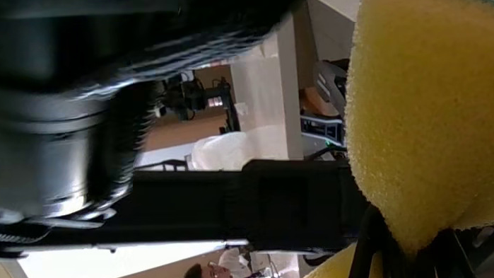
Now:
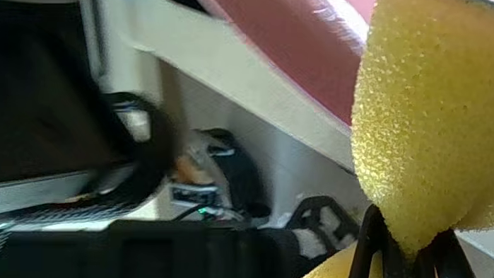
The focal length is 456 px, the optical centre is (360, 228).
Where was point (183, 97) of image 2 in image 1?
[313, 26]
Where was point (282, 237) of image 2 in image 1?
hidden
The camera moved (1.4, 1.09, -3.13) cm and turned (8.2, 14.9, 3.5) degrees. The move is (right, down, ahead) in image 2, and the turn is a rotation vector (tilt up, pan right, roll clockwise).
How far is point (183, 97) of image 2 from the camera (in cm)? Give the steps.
Same point in image 1: (313, 26)
Lens distortion: small
Without the rotation = (313, 26) rotated by (-8.2, -14.9, -3.5) degrees = (182, 97)
Parallax in x = 182 - 183 = -1 px, too small to triangulate
Depth by eye ≈ 299.4 cm
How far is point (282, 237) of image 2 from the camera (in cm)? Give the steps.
Same point in image 1: hidden, so can't triangulate
Depth by eye ≈ 48.3 cm
